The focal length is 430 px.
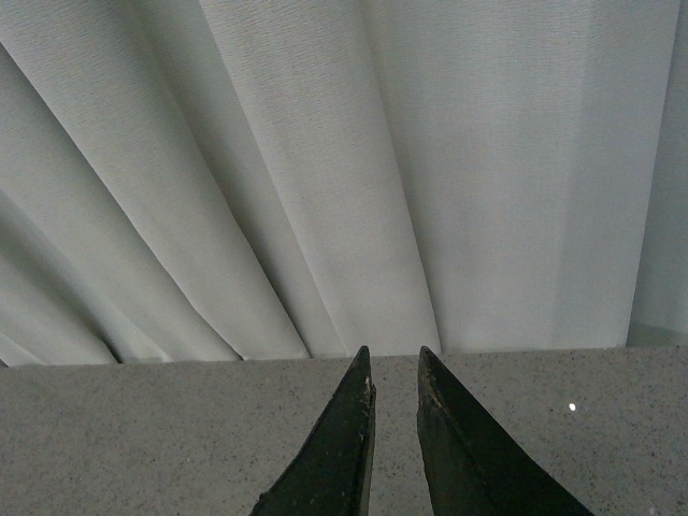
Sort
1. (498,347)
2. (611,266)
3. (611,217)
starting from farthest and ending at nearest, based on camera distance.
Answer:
(498,347) > (611,266) > (611,217)

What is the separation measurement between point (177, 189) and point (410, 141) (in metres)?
0.17

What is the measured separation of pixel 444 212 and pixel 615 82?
14.1 cm

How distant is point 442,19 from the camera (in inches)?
9.55

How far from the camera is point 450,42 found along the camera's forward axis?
249mm

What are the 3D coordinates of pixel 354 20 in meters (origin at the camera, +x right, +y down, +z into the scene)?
(0.005, -0.133, 0.234)

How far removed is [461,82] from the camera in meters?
0.26

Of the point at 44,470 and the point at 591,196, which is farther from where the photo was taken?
the point at 44,470

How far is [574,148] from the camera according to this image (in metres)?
0.25

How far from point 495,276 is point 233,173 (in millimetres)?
233

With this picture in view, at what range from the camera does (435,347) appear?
1.413 ft

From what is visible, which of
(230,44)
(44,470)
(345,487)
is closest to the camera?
(345,487)

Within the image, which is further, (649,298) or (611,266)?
(649,298)

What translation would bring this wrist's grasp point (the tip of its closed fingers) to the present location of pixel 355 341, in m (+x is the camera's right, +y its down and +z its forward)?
(0.003, 0.057, 0.336)

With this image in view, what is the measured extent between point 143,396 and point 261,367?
0.15 m

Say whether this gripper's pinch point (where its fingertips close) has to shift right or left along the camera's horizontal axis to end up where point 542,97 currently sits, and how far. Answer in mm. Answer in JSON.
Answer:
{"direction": "right", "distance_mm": 105}

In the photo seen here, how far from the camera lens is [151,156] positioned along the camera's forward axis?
29.8 centimetres

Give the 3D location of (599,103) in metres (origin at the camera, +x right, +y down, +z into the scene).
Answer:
(0.140, -0.088, 0.233)

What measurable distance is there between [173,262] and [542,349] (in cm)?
34.5

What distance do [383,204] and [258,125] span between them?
0.10 m

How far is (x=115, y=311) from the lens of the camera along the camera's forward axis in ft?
1.59

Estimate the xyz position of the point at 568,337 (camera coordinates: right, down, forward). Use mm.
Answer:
(201, 66, 382)

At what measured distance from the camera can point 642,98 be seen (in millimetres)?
235

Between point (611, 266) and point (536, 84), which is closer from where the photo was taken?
point (536, 84)

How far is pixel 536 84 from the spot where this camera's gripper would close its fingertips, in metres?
0.21

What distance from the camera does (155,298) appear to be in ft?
1.42

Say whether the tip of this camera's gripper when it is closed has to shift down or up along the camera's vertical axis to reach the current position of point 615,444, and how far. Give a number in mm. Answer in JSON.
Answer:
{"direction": "down", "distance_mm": 118}
